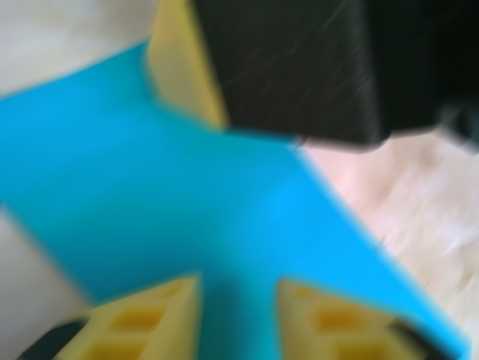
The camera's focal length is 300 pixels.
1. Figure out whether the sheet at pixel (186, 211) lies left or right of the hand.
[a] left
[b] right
a
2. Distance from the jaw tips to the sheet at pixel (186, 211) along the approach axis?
1.8 centimetres
